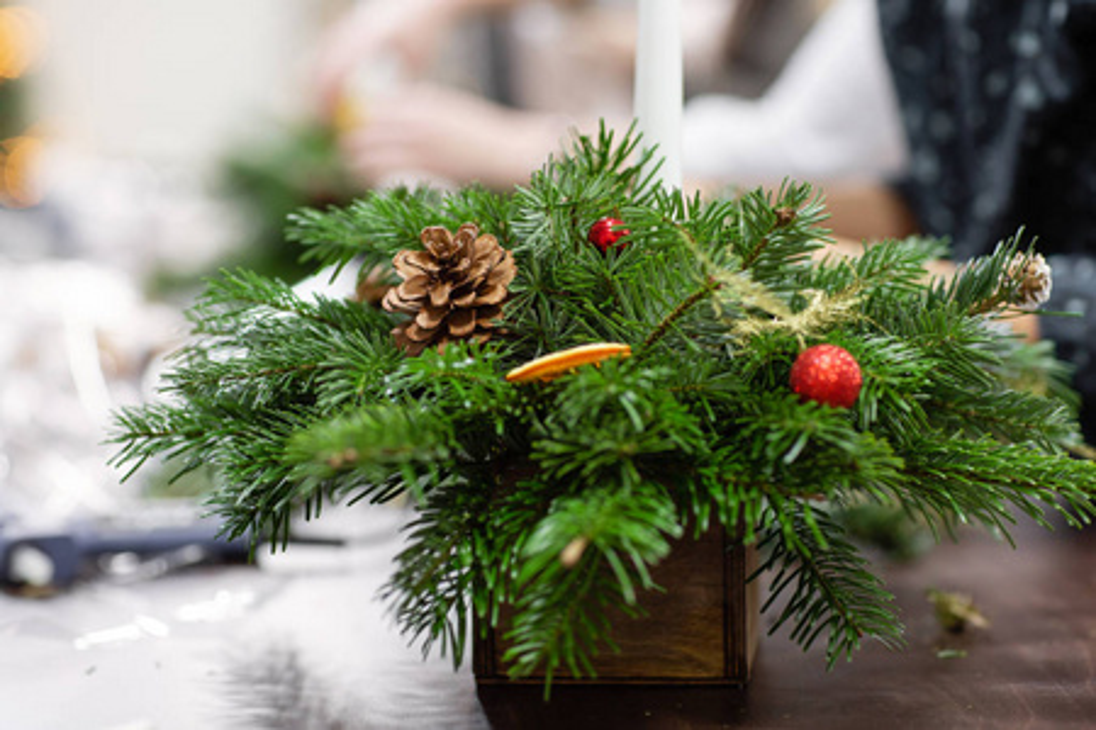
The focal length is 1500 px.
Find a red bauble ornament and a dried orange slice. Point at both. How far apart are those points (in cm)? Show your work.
Red bauble ornament: pixel (826, 375), depth ≈ 58.4 cm
Dried orange slice: pixel (566, 361), depth ≈ 59.1 cm
Difference in the image plane ≈ 10.1 cm
Depth difference = 59.1 − 58.4 = 0.7 cm
Distance = √(difference in the image plane² + depth difference²) = √(10.1² + 0.7²) = 10.1 cm
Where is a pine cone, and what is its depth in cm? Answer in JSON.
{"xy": [449, 288], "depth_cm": 64.0}
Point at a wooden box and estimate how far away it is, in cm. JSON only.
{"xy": [670, 624], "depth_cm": 66.2}
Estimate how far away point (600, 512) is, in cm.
53.8
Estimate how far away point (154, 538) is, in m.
0.932
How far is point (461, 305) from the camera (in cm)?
64.1
